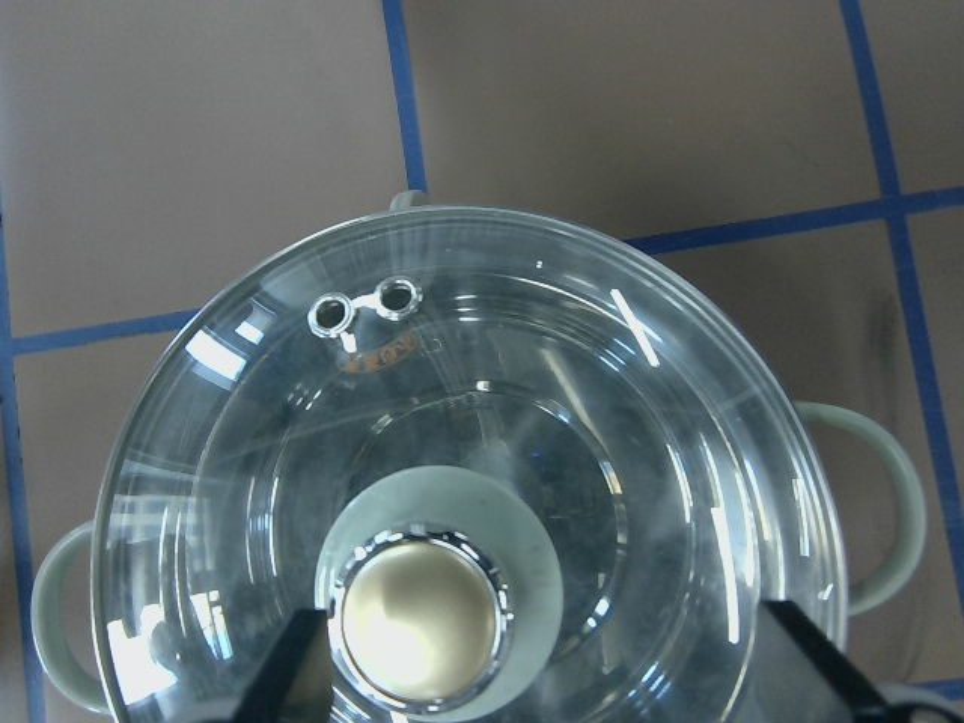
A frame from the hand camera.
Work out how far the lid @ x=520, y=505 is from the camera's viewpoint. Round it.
20cm

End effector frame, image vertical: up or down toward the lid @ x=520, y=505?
up

